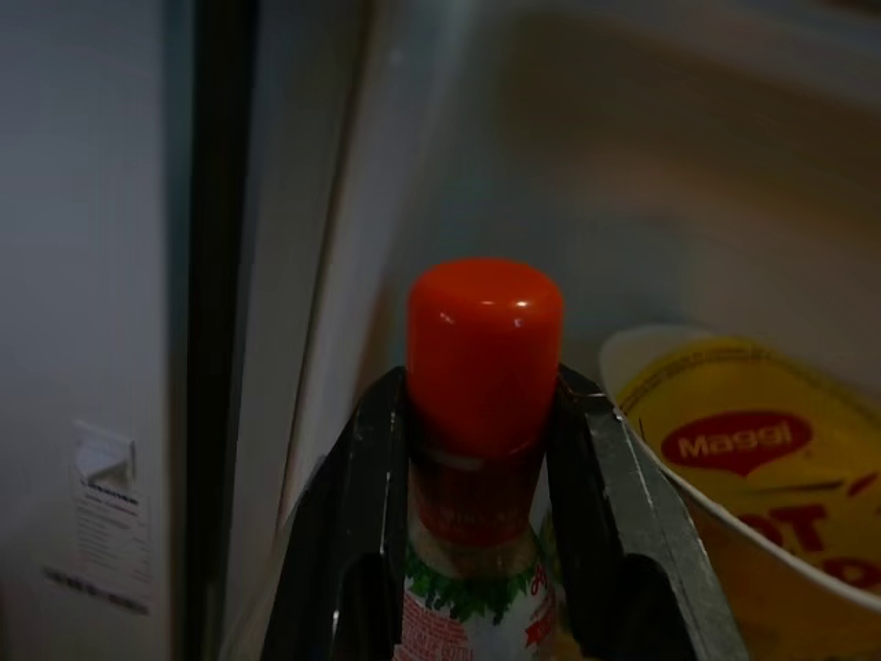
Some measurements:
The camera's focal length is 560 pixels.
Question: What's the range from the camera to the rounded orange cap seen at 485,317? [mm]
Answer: 77 mm

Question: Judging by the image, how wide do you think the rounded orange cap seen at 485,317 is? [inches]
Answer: 0.9 in

